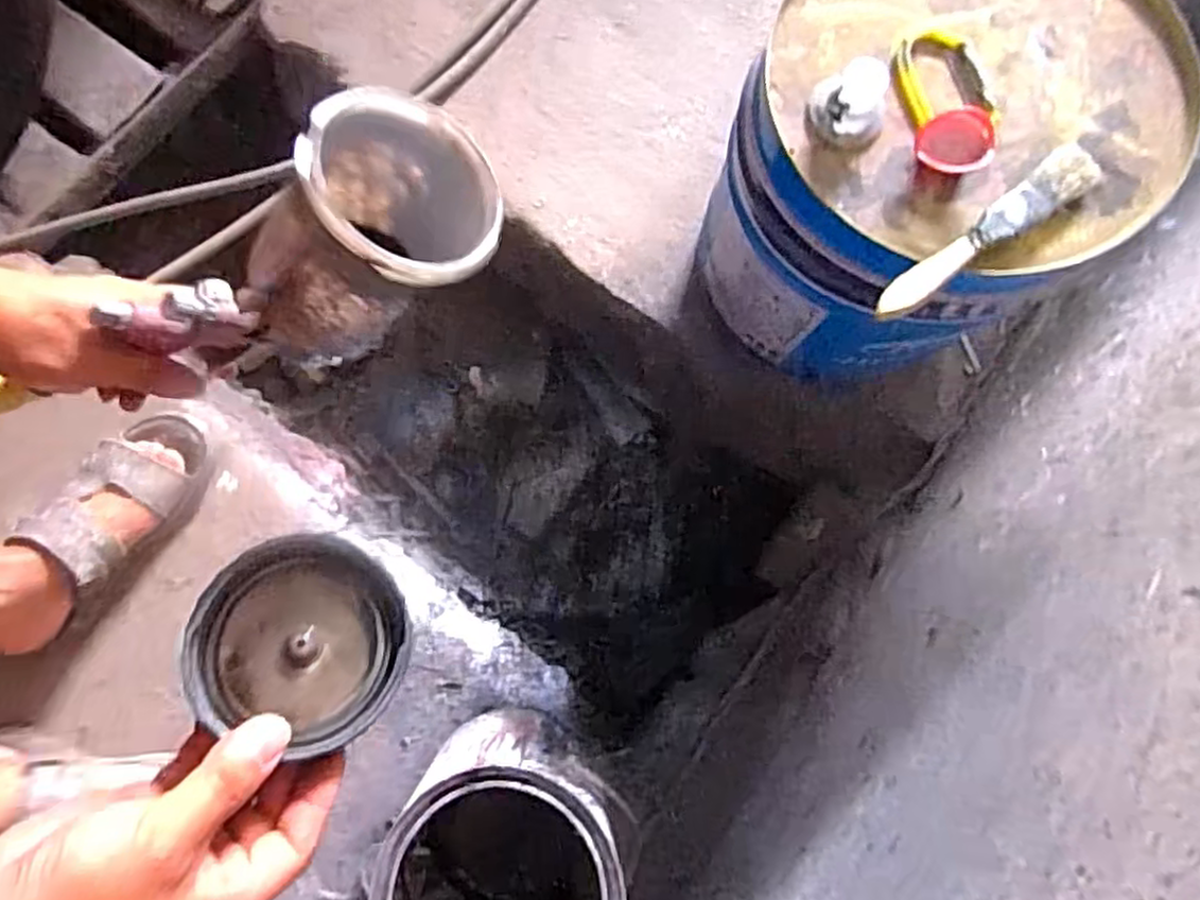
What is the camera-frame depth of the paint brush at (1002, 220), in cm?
42.9
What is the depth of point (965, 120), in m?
0.433
